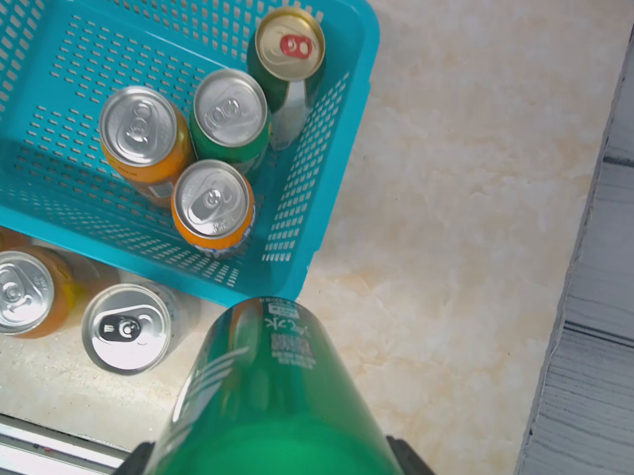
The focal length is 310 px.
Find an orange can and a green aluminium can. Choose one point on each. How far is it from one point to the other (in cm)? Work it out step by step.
Orange can: pixel (143, 128), depth ≈ 22.2 cm
Green aluminium can: pixel (286, 46), depth ≈ 23.7 cm
Gap in the image plane ≈ 12.0 cm
Depth gap = 23.7 - 22.2 = 1.5 cm
Straight-line distance = √(gap in the image plane² + depth gap²) = √(12.0² + 1.5²) = 12.1 cm
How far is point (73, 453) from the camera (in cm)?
32.3
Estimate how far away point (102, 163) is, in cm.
33.1
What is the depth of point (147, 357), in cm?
19.7
